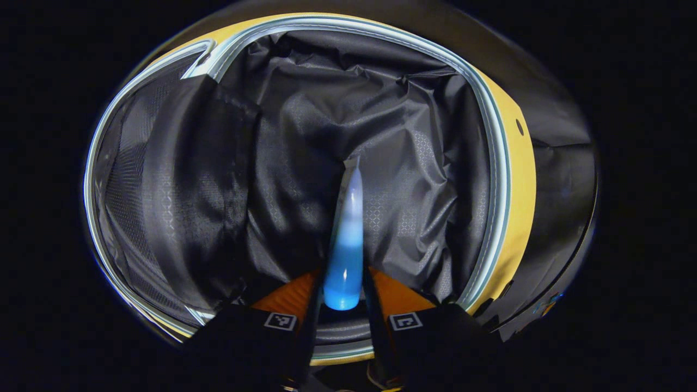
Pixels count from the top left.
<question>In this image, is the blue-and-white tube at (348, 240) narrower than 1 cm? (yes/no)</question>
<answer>no</answer>
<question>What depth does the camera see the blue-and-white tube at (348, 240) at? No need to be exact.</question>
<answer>11 cm</answer>
